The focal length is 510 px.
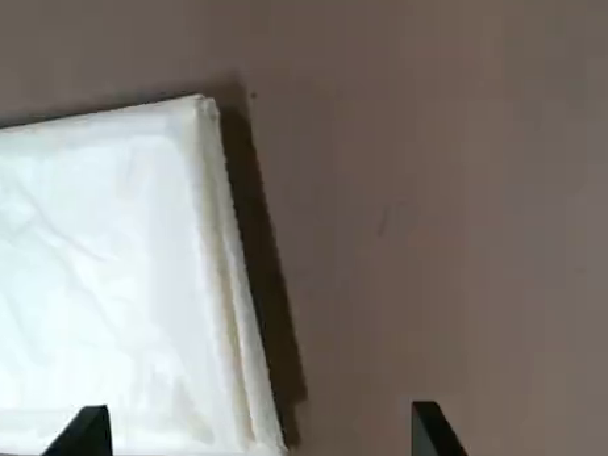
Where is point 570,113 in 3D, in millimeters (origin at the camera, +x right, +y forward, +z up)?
(130, 250, 56)

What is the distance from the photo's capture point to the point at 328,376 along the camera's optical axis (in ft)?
1.063

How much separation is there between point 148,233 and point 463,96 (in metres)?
0.193

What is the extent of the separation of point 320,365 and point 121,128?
0.187 m

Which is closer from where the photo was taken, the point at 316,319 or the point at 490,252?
the point at 490,252

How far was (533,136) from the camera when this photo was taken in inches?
10.10

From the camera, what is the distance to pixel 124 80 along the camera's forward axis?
0.963ft

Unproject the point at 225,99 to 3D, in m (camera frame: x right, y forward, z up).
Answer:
(-0.044, 0.284, 0.072)

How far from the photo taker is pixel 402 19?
253 millimetres

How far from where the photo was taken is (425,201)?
0.278m

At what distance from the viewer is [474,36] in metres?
0.249

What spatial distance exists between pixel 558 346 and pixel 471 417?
6.8cm

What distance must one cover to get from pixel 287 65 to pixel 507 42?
110 mm

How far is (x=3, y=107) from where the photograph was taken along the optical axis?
0.315m

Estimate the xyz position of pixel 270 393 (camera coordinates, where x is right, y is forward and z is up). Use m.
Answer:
(-0.022, 0.326, -0.106)

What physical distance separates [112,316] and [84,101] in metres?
0.138

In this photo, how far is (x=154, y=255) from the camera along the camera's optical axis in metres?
0.308

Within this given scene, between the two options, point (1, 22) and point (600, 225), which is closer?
point (600, 225)

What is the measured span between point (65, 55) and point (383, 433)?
304 millimetres

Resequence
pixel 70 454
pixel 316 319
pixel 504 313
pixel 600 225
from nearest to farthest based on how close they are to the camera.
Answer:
1. pixel 70 454
2. pixel 600 225
3. pixel 504 313
4. pixel 316 319

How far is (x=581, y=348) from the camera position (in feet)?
0.933

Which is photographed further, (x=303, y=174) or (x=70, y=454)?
(x=303, y=174)

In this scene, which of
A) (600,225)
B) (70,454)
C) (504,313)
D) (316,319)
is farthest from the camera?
(316,319)
